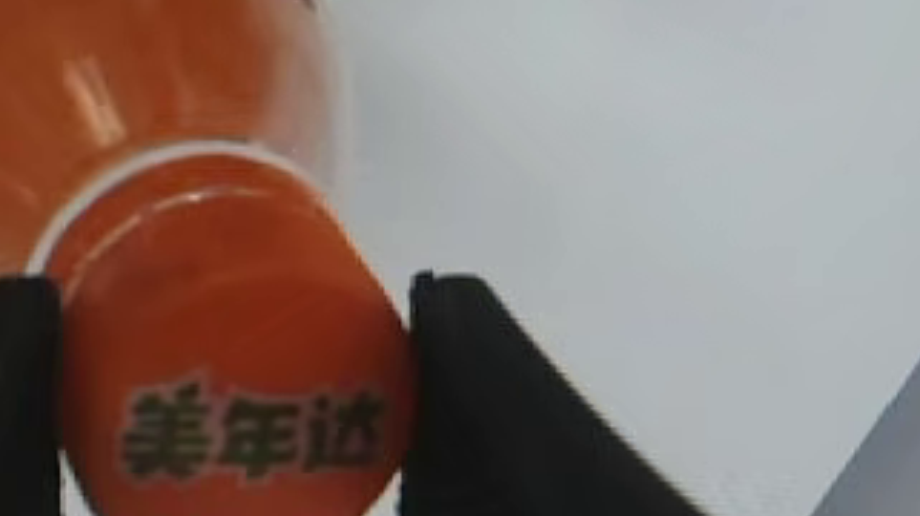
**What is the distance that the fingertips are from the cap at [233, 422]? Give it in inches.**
0.4 inches

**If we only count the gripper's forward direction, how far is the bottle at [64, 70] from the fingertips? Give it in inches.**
1.4 inches

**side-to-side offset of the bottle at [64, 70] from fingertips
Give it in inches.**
0.7 inches left

